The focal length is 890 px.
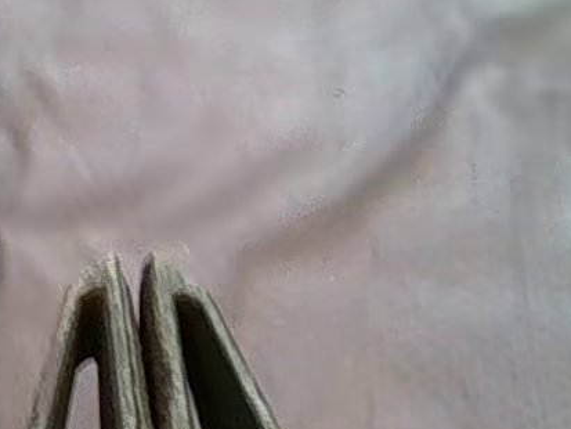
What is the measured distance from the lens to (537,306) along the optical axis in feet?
1.64

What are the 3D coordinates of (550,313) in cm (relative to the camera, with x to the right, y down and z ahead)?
(13.0, 5.2, 49.8)

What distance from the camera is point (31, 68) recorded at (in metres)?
0.55

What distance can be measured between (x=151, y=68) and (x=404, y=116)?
157mm

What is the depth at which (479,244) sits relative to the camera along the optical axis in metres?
0.52

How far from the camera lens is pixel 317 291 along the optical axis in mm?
476

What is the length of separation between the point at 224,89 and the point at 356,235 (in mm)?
133

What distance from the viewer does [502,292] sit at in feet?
1.65

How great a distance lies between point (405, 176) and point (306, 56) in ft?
0.38

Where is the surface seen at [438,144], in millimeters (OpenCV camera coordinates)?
(84, -39, 563)

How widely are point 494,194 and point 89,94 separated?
24.2 cm

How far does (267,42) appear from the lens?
0.61m

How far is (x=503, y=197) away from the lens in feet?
1.79

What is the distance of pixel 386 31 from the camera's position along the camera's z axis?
0.63 m

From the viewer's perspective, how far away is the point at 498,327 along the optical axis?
1.595 feet

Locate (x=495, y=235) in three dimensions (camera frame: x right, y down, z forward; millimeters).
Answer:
(108, 13, 525)
